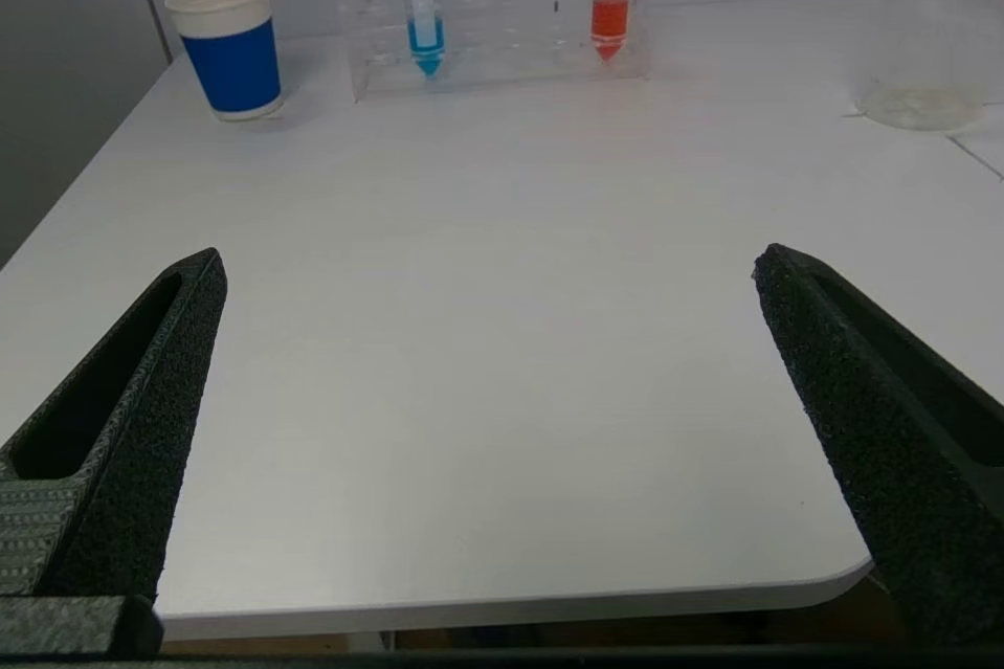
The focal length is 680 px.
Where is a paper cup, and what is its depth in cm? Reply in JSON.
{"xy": [217, 7], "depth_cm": 48.2}
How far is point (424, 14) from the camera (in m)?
0.527
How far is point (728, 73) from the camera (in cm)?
54.0
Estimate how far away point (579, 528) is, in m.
0.246
